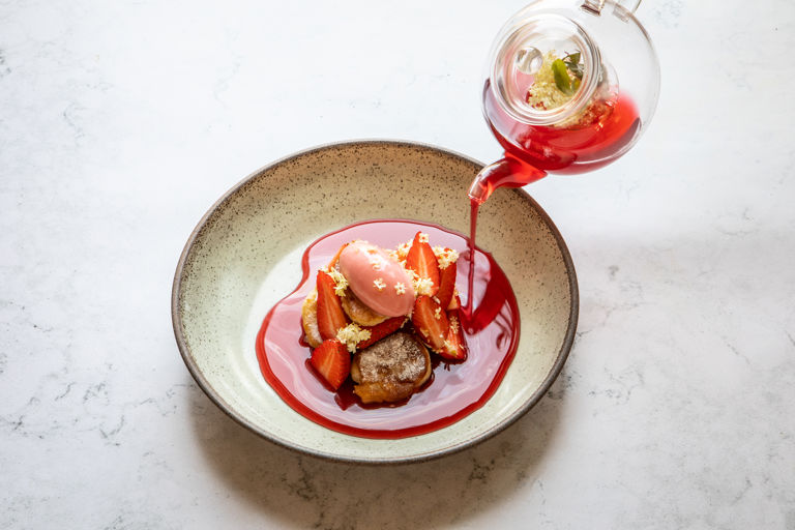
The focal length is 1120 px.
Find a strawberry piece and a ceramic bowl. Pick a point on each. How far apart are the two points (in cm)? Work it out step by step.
Strawberry piece: at (329, 307), depth: about 63.0 cm
Ceramic bowl: at (321, 206), depth: about 69.5 cm
Offset across the image: about 6.1 cm
Depth offset = 69.5 - 63.0 = 6.5 cm
Total distance = sqrt(offset across the image^2 + depth offset^2) = sqrt(6.1^2 + 6.5^2) = 8.9 cm
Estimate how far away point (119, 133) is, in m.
0.748
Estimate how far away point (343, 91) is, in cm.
76.8
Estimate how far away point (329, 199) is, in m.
0.696
